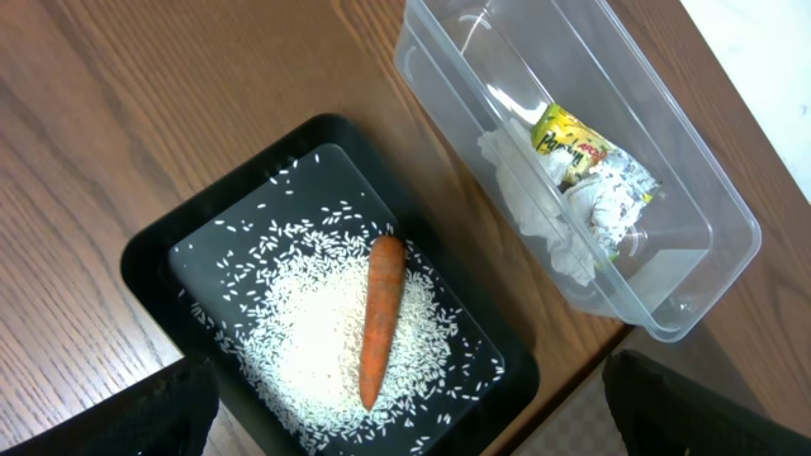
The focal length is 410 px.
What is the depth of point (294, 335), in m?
0.313
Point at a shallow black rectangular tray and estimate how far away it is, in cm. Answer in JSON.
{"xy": [153, 283], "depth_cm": 28.9}
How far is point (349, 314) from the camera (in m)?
0.324
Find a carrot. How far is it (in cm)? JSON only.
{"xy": [387, 259], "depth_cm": 31.1}
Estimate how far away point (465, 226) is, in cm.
36.0
